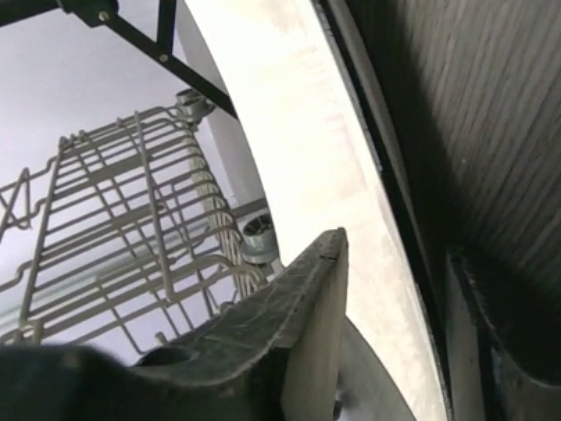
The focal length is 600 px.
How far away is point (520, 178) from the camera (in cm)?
10.3

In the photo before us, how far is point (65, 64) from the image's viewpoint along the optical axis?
28.38 inches

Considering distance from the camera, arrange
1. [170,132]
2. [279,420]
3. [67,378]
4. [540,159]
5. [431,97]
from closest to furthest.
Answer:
1. [67,378]
2. [279,420]
3. [540,159]
4. [431,97]
5. [170,132]

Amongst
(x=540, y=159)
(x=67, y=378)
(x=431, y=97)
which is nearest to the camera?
(x=67, y=378)

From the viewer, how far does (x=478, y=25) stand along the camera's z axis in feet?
0.313

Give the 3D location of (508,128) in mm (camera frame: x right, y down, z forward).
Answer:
(40, -14, 99)

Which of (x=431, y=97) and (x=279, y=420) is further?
(x=431, y=97)

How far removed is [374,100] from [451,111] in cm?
2.5

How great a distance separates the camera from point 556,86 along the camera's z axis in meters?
0.082

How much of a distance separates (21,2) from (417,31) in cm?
30.4

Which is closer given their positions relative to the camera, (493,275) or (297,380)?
(297,380)

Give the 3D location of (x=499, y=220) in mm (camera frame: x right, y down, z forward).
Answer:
(45, 2, 119)

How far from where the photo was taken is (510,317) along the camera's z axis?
3.42 inches

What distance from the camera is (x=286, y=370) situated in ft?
0.224

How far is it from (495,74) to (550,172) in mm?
19

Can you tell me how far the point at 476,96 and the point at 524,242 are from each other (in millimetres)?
30

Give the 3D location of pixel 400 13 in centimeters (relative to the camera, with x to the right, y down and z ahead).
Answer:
(2.5, -4.2, 12.2)

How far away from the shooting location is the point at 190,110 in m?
0.699

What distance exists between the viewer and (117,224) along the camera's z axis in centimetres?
45.9

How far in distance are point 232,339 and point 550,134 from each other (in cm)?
5.7

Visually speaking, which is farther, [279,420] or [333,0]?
[333,0]

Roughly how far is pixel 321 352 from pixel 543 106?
5.1cm

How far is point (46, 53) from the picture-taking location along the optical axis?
0.695 meters
